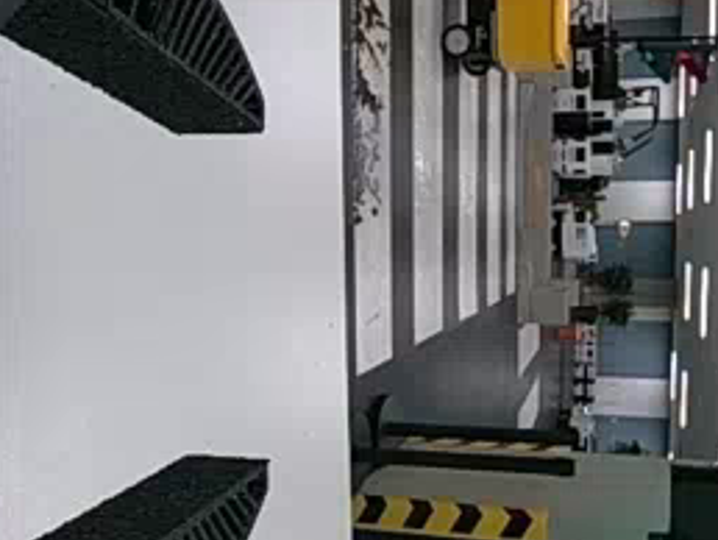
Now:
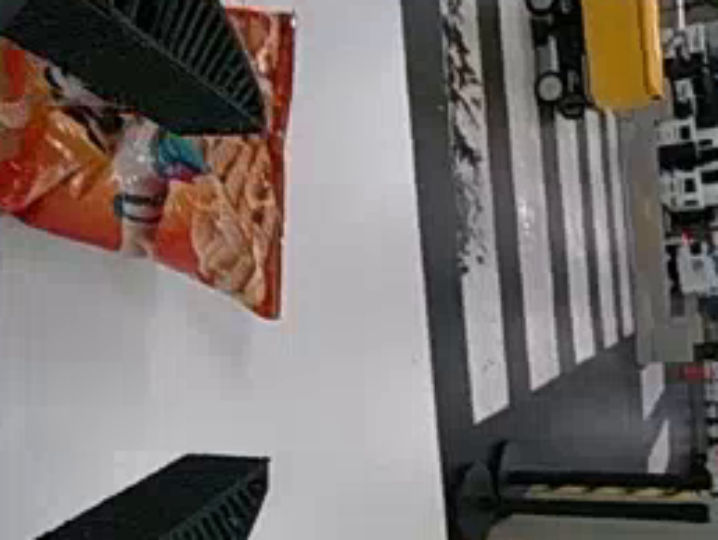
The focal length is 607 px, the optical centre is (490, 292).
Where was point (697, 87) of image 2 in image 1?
[596, 58]
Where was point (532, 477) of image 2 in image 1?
[410, 429]
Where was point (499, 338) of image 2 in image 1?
[387, 291]
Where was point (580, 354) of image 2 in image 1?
[463, 311]
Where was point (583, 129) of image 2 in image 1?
[484, 86]
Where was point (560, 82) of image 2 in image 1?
[467, 36]
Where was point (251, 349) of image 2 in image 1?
[182, 313]
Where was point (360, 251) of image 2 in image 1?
[288, 214]
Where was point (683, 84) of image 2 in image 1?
[583, 54]
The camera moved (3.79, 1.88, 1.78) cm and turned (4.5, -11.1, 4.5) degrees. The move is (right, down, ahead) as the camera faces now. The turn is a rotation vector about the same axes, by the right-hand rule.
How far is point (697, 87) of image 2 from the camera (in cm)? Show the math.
In image 1: (596, 58)
Lens distortion: small
With the camera's turn undone = (596, 58) rotated by (-4.5, 11.1, -4.5) degrees = (700, 89)
Shift in x = 700 - 697 = 3 px, too small to triangulate
Estimated depth ≈ 889.1 cm
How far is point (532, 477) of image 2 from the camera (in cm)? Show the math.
In image 1: (410, 429)
Lens distortion: small
With the camera's turn undone = (410, 429) rotated by (-4.5, 11.1, -4.5) degrees = (541, 481)
Shift in x = 541 - 532 = 9 px, too small to triangulate
Estimated depth ≈ 265.8 cm
